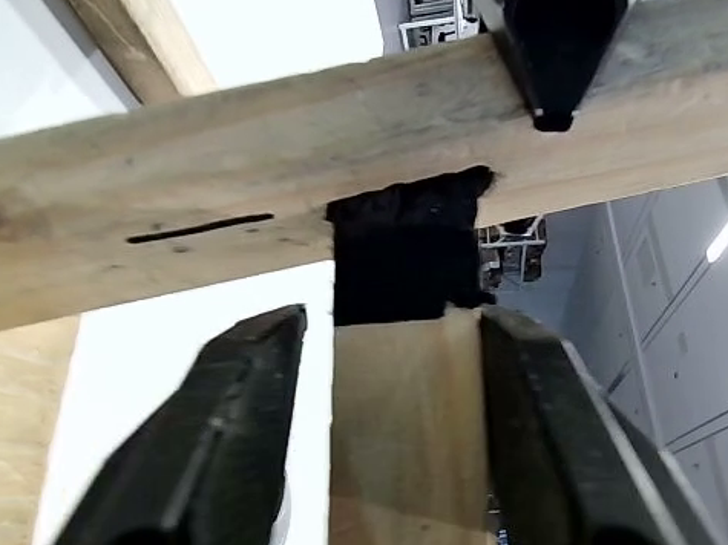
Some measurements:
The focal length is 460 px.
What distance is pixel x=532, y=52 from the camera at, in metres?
Approximately 0.080 m.
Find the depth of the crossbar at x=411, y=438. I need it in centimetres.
It's roughly 8.0 cm from the lens.
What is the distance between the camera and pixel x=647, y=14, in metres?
About 0.084 m from the camera.
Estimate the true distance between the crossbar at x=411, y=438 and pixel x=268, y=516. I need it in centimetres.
It's about 2.7 cm.
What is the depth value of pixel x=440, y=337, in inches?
I'd estimate 3.3 in.
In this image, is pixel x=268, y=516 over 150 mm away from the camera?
No
